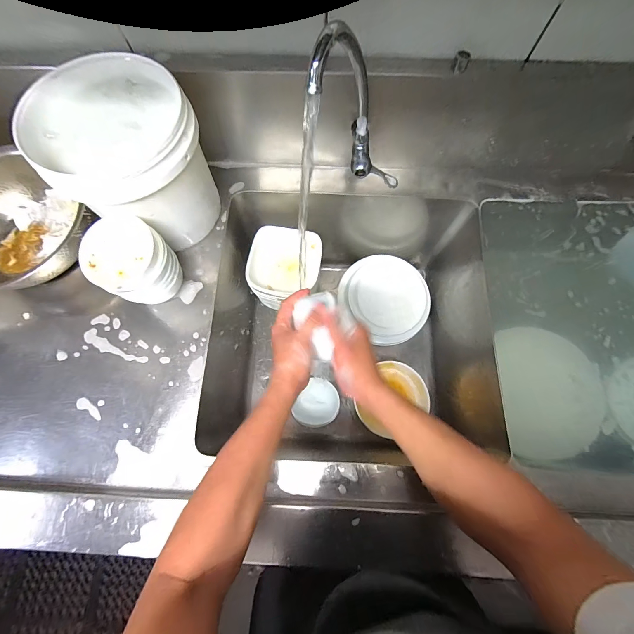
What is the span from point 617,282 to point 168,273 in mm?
783

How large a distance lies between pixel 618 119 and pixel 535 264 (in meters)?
0.269

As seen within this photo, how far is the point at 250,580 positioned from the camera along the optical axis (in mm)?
635

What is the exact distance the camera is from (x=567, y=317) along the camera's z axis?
0.525 meters

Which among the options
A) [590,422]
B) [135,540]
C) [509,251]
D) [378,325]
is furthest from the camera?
[378,325]

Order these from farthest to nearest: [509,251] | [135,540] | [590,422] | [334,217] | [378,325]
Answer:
[334,217] → [378,325] → [509,251] → [590,422] → [135,540]

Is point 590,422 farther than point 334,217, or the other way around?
point 334,217

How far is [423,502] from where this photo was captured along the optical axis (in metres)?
0.427

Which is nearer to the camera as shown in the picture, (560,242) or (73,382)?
(73,382)

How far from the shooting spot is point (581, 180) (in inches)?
23.51

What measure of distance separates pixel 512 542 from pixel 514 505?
0.107 ft

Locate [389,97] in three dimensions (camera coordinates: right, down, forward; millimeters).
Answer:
(119, -361, 499)

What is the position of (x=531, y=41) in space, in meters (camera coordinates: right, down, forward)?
(0.306, -0.392, 0.433)

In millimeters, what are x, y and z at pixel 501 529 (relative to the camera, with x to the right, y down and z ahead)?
(184, 212, 304)

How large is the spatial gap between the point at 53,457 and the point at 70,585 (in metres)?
1.105

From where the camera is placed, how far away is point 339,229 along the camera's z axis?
867 mm

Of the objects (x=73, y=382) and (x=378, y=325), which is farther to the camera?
(x=378, y=325)

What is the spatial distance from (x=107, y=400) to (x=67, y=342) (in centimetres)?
12.7

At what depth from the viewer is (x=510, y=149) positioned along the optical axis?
1.846 feet

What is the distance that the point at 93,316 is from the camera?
519 millimetres

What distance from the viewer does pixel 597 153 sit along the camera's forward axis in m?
0.567

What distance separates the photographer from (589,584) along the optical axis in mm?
252

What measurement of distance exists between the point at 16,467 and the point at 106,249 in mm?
357
